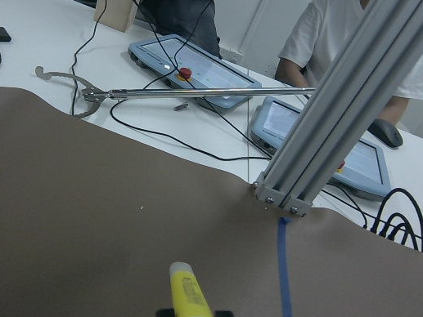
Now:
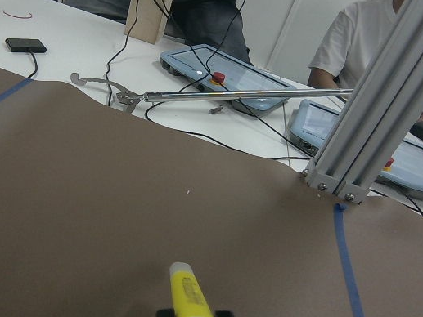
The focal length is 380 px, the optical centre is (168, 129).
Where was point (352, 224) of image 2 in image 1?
[293, 237]
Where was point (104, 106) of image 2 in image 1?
[64, 114]
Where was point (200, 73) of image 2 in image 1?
[167, 67]
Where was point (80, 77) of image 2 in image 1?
[45, 71]
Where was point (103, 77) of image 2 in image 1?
[69, 70]
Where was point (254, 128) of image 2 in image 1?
[217, 126]
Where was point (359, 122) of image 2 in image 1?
[304, 145]
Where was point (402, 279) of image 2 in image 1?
[332, 291]
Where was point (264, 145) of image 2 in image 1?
[225, 144]
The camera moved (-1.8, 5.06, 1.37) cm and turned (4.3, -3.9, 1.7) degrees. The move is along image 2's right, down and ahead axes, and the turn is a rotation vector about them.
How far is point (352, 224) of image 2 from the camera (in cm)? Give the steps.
Match in image 1: (293, 237)
Lens distortion: small
Corrected for the turn = (293, 237) rotated by (-4.3, 3.9, -1.7) degrees = (330, 267)
Shift in y = 267 - 224 = 43 px
Pixels from centre = 267 - 129 = 138 px
Depth = (focal length * move down - pixels from centre * move ahead) / shift = (380 * 5.06 - 138 * 1.37) / 43 = (1922.8 - 189.06) / 43 = 1733.74 / 43 = 40.3 cm
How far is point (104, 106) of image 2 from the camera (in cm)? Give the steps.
Match in image 1: (64, 114)
Lens distortion: small
Corrected for the turn = (64, 114) rotated by (-4.3, 3.9, -1.7) degrees = (91, 145)
Shift in y = 145 - 106 = 39 px
Pixels from centre = 145 - 129 = 16 px
Depth = (focal length * move down - pixels from centre * move ahead) / shift = (380 * 5.06 - 16 * 1.37) / 39 = (1922.8 - 21.92) / 39 = 1900.88 / 39 = 48.7 cm
